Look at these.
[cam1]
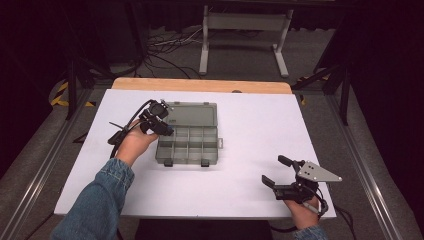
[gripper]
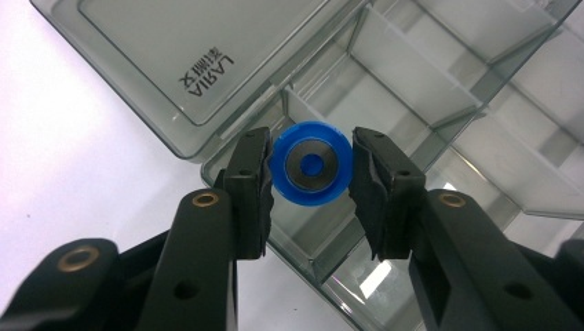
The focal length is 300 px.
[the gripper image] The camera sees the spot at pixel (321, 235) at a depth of 15.4 cm.
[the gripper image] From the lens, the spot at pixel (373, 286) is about 15.2 cm away.
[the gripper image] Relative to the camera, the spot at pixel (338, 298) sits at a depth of 15.2 cm.
